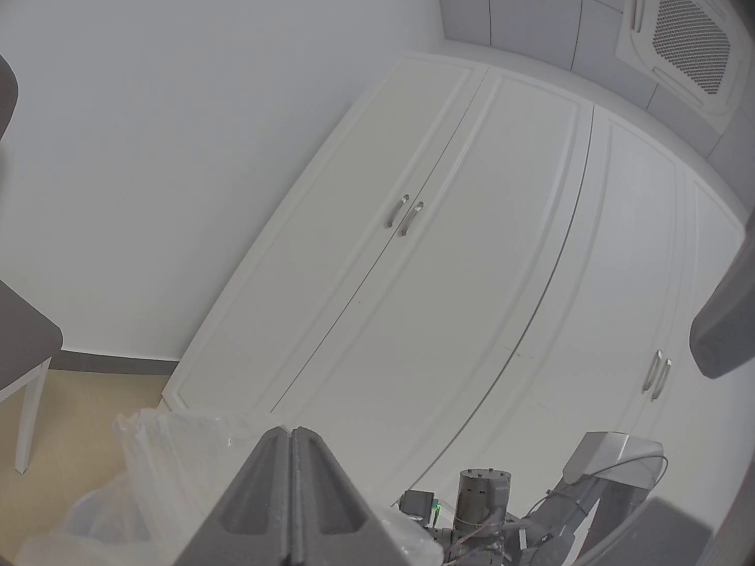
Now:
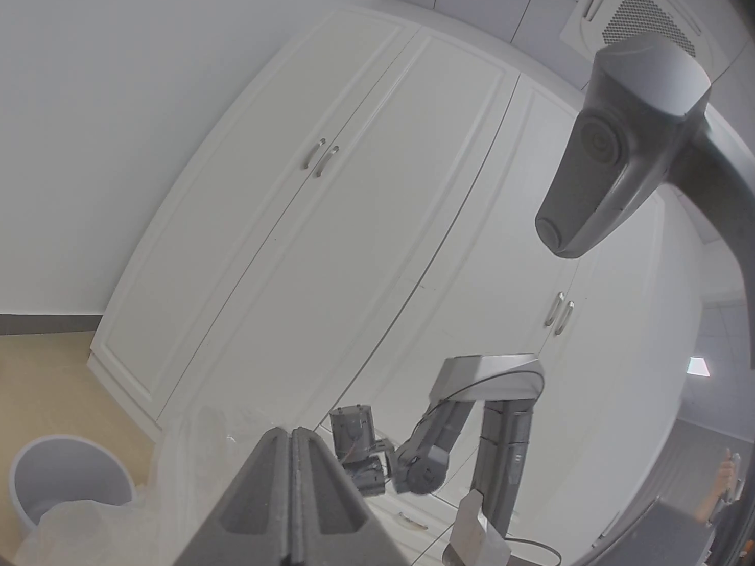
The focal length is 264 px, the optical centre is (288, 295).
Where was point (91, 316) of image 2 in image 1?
[167, 362]
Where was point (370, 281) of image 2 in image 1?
[462, 348]
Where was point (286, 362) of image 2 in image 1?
[367, 434]
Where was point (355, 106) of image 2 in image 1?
[436, 157]
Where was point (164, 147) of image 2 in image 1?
[245, 204]
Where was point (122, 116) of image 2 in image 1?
[204, 175]
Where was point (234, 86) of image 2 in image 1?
[310, 142]
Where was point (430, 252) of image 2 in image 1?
[527, 314]
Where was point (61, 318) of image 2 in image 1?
[137, 361]
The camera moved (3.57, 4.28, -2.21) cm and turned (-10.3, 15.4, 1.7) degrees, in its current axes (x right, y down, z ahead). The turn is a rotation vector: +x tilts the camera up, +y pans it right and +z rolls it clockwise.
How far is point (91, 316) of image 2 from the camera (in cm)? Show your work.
In image 1: (167, 362)
Lens distortion: too large to triangulate
Depth by eye ≈ 102.4 cm
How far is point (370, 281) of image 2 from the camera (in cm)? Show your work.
In image 1: (462, 348)
Lens distortion: too large to triangulate
Depth by eye ≈ 64.4 cm
